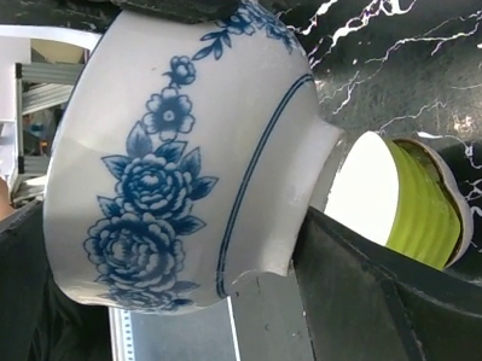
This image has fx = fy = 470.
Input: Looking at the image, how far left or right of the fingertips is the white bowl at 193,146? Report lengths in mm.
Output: right by 7
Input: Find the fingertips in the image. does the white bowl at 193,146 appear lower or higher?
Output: higher
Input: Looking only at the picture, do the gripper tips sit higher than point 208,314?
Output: yes
